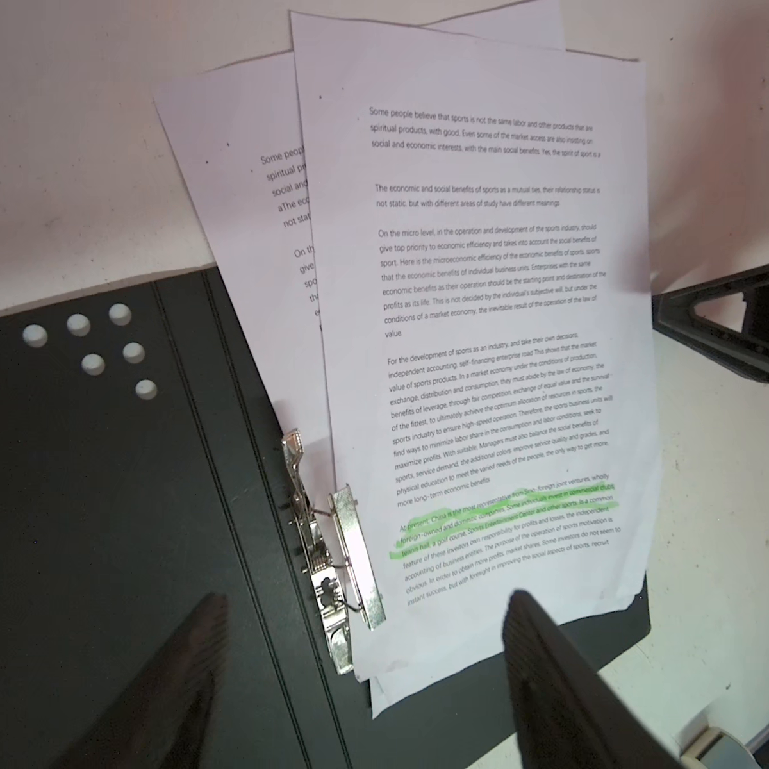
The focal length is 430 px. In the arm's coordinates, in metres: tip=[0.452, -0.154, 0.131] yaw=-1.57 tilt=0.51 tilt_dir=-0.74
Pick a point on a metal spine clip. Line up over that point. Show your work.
Metal spine clip: pixel (320, 567)
Going straight down, the gripper lands at: (266, 472)
Gap right in the picture ≈ 0.025 m
Gap up in the picture ≈ -0.047 m
Picture right, in the arm's axes = (cos(yaw), sin(yaw)) = (cos(-1.57), sin(-1.57)) = (0.001, -1.000)
Picture up, in the arm's axes = (-sin(yaw), cos(yaw)) = (1.000, 0.001)
Move = gap right × picture right + gap up × picture up = 0.025 × (0.001, -1.000) + (-0.047) × (1.000, 0.001) = (-0.047, -0.025) m
Goal = tip + move = (0.452, -0.154) + (-0.047, -0.025) = (0.405, -0.179) m
Length of the move = √((-0.047)² + (-0.025)²) = 0.053 m
Lined up already (within 0.02 m)? 0.053 ≥ 0.02, so no
